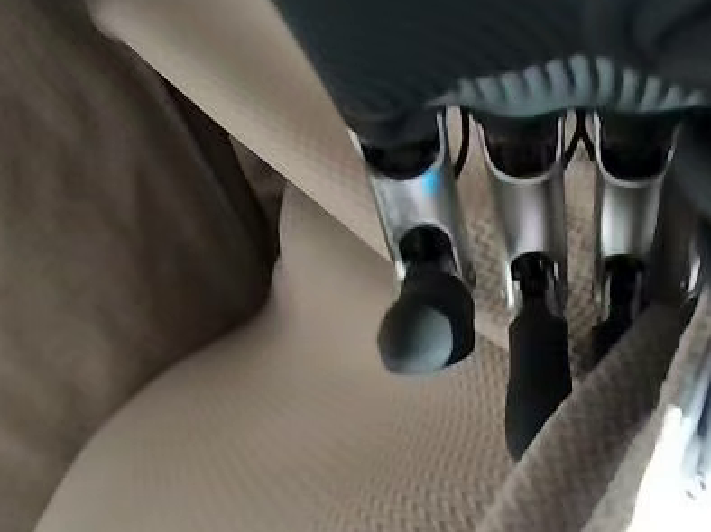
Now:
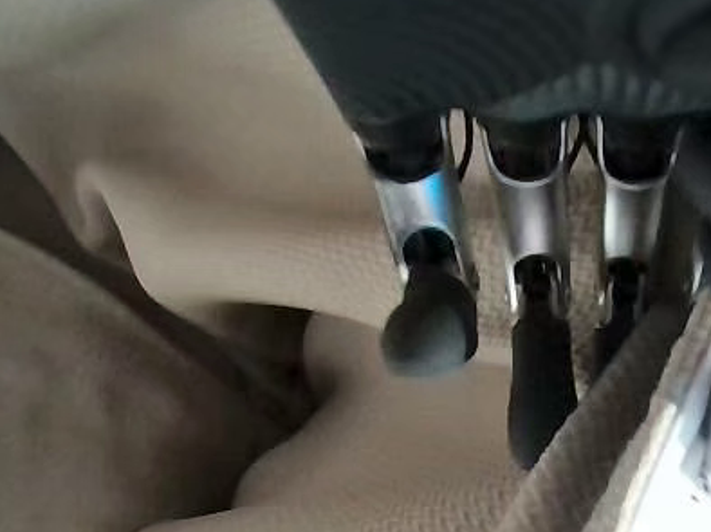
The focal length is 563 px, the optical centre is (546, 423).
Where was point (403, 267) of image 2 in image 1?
on the gripper
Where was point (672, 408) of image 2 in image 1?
moved
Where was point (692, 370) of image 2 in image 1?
moved
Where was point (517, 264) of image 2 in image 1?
on the gripper
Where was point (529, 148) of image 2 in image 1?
on the gripper
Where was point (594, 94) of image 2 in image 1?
on the gripper
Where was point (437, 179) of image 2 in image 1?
on the gripper
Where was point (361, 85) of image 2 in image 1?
on the gripper
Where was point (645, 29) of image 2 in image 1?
on the gripper
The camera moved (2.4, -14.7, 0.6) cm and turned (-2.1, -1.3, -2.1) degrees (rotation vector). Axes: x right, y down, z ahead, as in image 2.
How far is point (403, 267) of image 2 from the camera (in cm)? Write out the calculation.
In image 1: it moves with the camera, so can't triangulate
Depth by eye ≈ 11.5 cm
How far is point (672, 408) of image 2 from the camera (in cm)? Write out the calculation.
In image 1: it moved, so can't triangulate
Depth by eye ≈ 8.8 cm
